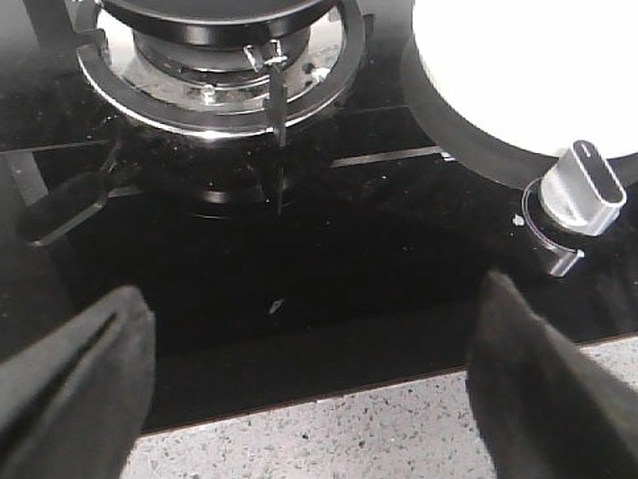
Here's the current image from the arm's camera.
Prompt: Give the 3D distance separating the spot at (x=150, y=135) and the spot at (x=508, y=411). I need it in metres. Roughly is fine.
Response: Around 0.31 metres.

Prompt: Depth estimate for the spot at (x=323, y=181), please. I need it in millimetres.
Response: I'd say 359 millimetres.

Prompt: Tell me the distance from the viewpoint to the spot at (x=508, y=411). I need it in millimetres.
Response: Its depth is about 99 millimetres.

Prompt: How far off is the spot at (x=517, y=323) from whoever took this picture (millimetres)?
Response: It's roughly 98 millimetres from the lens.

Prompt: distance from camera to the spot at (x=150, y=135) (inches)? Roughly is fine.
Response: Roughly 14 inches from the viewpoint.

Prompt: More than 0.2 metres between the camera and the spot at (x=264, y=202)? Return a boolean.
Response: true

